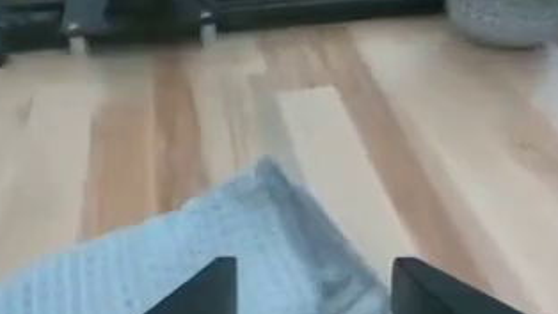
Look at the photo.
**Question:** what depth is the spot at pixel (462, 54) at
(Unit: centimetres)
**Answer:** 47.5 cm

**Question:** How much farther from the viewer is the spot at pixel (82, 84) than the spot at pixel (313, 274), in centimetres?
**Answer:** 16.0 cm

**Question:** Is the spot at pixel (452, 307) nearer the camera than the spot at pixel (132, 70) is?
**Answer:** yes

**Question:** How far back from the lens is the spot at pixel (397, 206), in centimetres?
**Answer:** 32.7 cm

**Question:** what is distance of the spot at pixel (7, 167) to the camera
(Unit: centimetres)
**Answer:** 35.9 cm

**Question:** Straight-line distance, the spot at pixel (452, 307) to the spot at pixel (462, 54), in centimetres?
**Answer:** 42.7 cm

